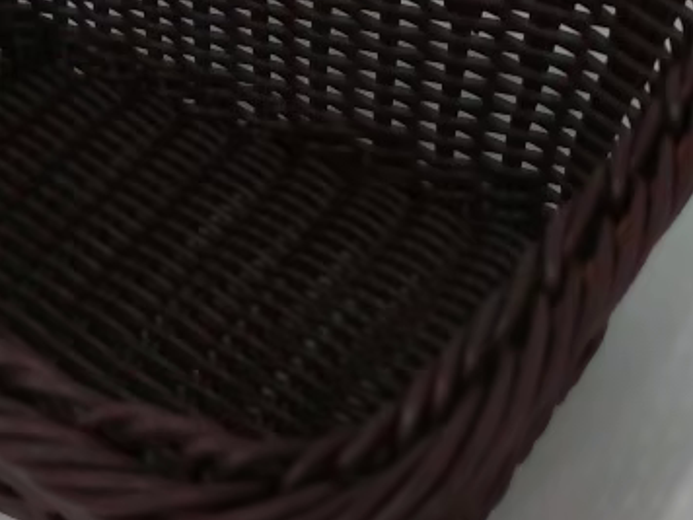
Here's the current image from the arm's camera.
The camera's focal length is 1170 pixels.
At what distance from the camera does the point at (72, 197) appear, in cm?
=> 37.0 cm
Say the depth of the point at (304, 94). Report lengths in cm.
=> 36.4 cm
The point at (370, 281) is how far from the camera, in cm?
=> 33.2 cm
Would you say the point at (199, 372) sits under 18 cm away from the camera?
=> No
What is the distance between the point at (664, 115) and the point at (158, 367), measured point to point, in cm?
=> 15.9 cm
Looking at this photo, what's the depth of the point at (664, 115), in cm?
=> 21.8 cm
